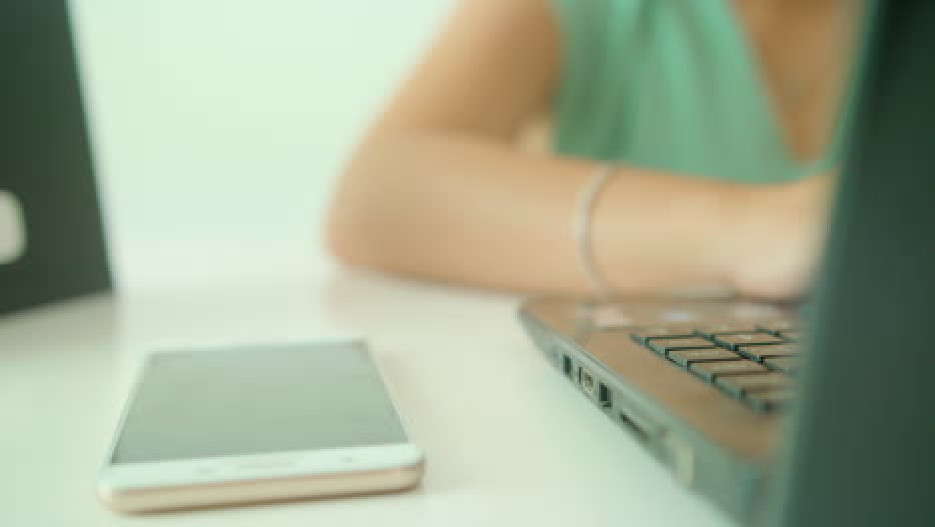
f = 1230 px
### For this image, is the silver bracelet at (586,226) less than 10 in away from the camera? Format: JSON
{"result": false}

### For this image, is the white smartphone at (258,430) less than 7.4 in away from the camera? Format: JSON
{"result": false}

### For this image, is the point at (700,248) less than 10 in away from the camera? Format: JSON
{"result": false}

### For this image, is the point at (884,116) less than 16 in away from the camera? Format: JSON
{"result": true}

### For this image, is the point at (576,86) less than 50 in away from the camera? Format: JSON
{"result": true}

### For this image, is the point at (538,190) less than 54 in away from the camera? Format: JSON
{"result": true}

